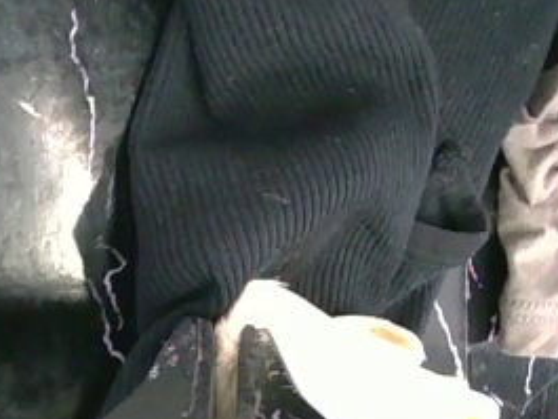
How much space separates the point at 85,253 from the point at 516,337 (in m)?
0.145

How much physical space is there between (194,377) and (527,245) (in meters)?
0.149

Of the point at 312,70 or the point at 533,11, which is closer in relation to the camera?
the point at 312,70

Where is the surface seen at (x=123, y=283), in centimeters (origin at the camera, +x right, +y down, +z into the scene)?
(-2.9, 1.4, 15.2)

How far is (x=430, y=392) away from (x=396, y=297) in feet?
0.109

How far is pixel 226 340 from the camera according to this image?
0.449 feet

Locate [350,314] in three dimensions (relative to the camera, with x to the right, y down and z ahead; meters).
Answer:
(0.014, 0.021, 0.167)

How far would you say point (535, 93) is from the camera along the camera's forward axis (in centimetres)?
22.4

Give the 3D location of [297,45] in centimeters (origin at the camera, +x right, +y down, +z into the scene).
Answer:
(0.3, -2.9, 14.9)

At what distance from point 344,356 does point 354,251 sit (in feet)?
0.077

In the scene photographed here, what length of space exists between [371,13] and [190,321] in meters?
0.064

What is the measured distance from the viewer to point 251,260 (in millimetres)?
141

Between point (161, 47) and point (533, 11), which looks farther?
point (533, 11)

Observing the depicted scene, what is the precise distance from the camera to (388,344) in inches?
6.23

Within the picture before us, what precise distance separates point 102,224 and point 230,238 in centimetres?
2.5

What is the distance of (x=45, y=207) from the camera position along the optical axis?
13.9cm

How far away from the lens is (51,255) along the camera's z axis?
0.462 feet

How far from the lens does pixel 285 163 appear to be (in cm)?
14.6

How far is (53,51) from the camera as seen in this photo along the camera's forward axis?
138 millimetres

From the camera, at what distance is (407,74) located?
0.157 meters
